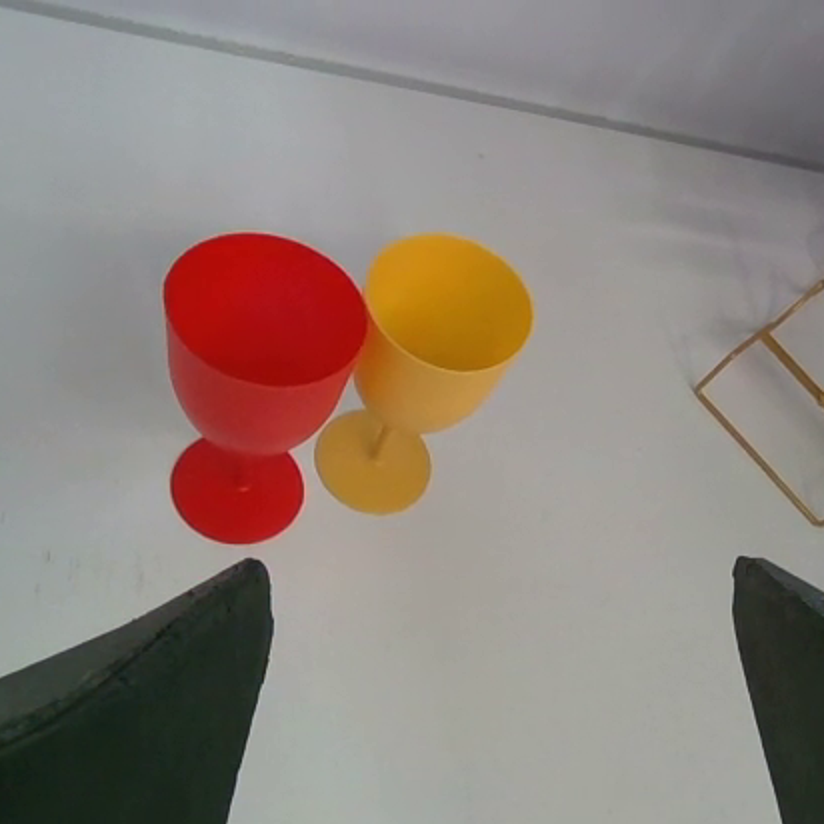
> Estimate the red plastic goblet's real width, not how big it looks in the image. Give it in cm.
7.1
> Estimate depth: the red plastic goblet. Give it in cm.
37.2
